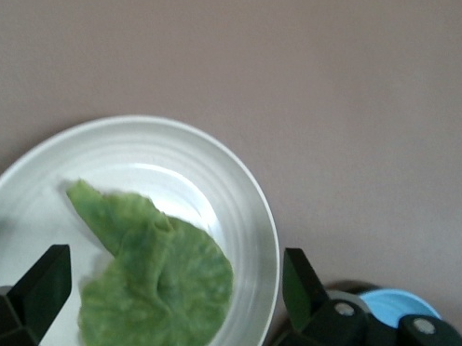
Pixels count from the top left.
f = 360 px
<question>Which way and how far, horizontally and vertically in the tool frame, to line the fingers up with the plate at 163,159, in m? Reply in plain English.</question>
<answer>Shift 0.014 meters left and 0.036 meters up.</answer>
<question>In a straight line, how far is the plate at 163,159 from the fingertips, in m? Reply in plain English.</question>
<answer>Around 0.084 meters to the plate at 163,159.</answer>
